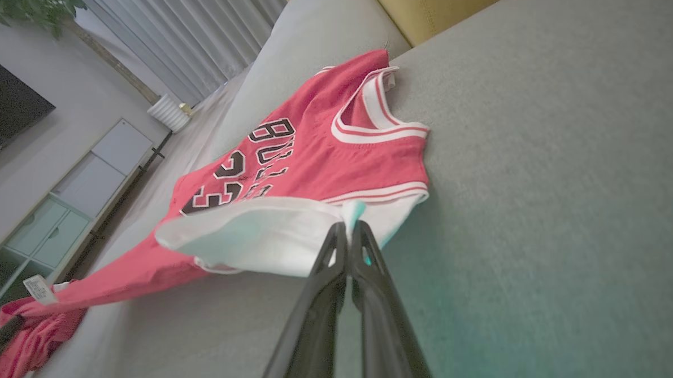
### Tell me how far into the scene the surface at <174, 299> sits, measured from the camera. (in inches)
11.3 in

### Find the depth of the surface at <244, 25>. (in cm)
345.8 cm

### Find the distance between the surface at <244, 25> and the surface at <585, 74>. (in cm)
397.6 cm

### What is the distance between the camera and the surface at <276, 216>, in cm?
15.0 cm

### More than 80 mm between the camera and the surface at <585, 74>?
Yes

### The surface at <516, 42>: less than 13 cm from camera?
No

